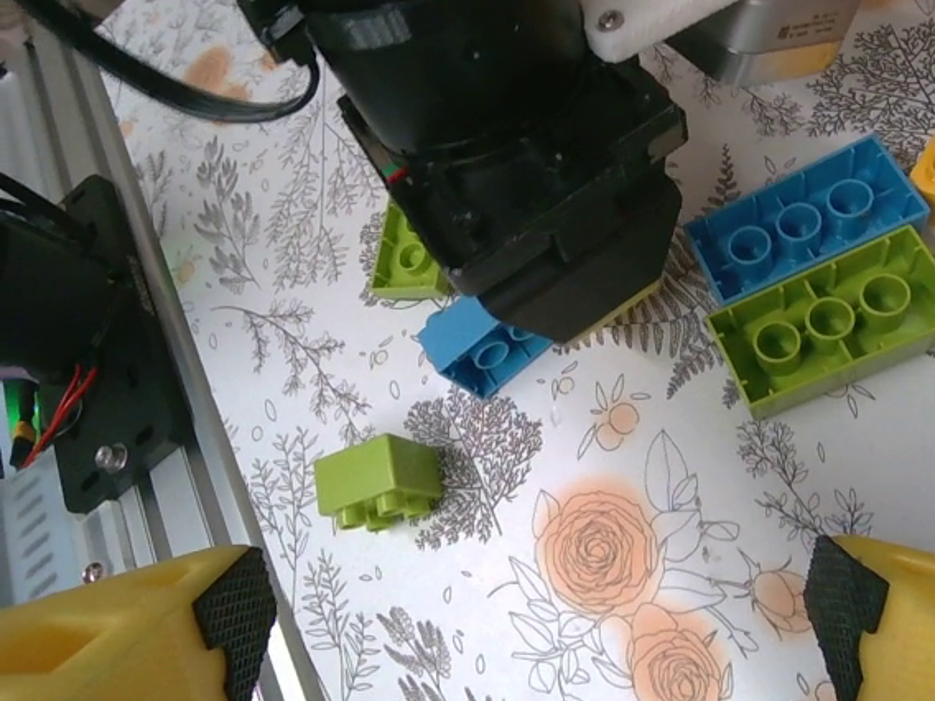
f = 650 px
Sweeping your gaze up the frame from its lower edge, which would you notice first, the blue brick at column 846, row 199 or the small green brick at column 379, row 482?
the small green brick
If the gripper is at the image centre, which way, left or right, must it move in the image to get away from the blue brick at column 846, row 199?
left
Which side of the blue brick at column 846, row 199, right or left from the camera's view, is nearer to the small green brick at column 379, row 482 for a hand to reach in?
left
